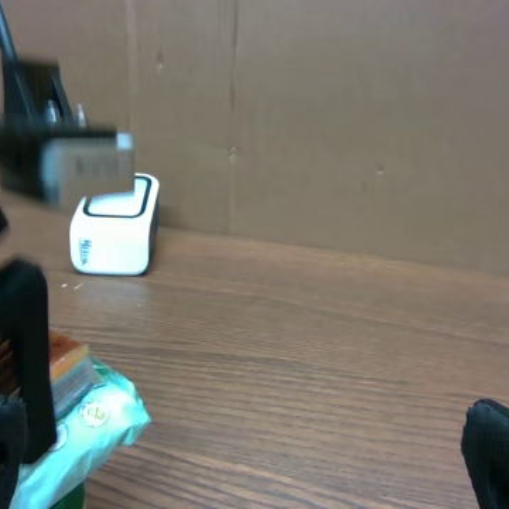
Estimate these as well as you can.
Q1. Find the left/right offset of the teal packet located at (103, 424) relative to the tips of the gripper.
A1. Left: 2.4 inches.

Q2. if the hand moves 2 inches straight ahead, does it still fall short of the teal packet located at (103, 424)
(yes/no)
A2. Yes.

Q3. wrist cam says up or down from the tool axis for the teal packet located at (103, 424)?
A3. Down.

